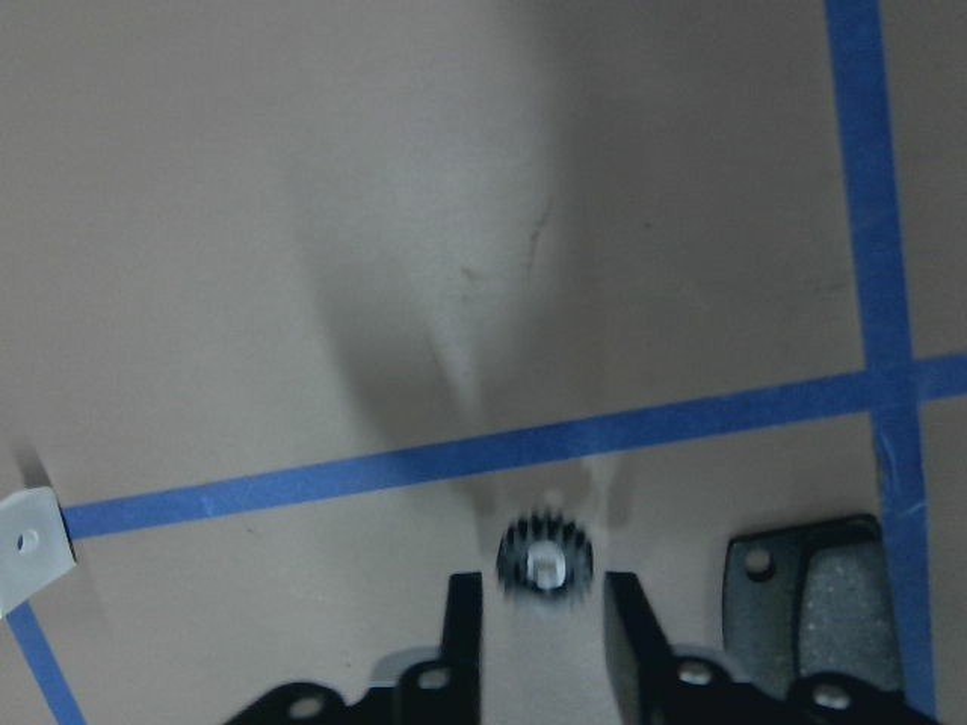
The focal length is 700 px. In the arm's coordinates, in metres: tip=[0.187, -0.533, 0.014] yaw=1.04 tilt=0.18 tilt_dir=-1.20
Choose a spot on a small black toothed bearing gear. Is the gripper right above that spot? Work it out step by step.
Small black toothed bearing gear: pixel (546, 559)
Where the gripper would land: (544, 581)
Error right in the image ≈ 0.000 m
Error up in the image ≈ 0.006 m
Image right, in the arm's axes = (cos(yaw), sin(yaw)) = (cos(1.04), sin(1.04)) = (0.506, 0.862)
Image up, in the arm's axes = (-sin(yaw), cos(yaw)) = (-0.862, 0.506)
Move = error right × image right + error up × image up = 0.000 × (0.506, 0.862) + 0.006 × (-0.862, 0.506) = (-0.005, 0.003) m
New position = tip + move = (0.187, -0.533) + (-0.005, 0.003) = (0.182, -0.530) m
Length of the move = √((-0.005)² + 0.003²) = 0.006 m
Lined up (within 0.02 m)? 0.006 < 0.02, so yes
